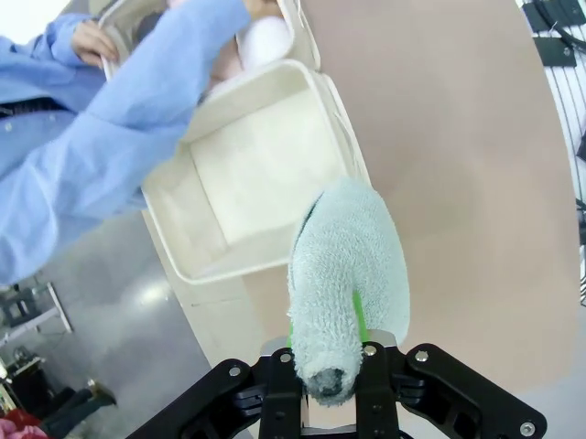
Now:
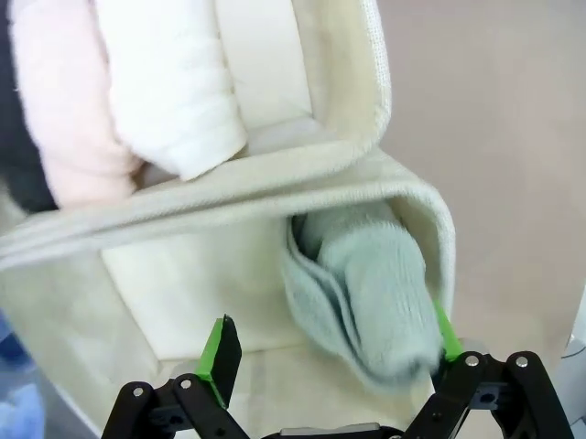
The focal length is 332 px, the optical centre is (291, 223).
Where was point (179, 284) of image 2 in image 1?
[245, 179]
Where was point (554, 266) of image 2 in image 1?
[521, 156]
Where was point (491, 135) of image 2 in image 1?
[420, 61]
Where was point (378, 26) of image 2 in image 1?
[285, 11]
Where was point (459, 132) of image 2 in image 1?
[396, 63]
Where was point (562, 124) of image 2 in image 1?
[482, 43]
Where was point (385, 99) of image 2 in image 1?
[292, 34]
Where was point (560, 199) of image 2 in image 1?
[502, 97]
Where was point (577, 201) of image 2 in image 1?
[522, 98]
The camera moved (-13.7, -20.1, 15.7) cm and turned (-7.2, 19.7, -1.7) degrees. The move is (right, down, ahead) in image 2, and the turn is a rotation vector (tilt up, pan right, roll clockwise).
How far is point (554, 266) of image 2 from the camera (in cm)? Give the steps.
Same point in image 1: (521, 156)
Lens distortion: too large to triangulate
Estimated depth ≈ 31.8 cm
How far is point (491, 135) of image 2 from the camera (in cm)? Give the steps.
Same point in image 1: (420, 61)
Lens distortion: too large to triangulate
Estimated depth ≈ 26.1 cm
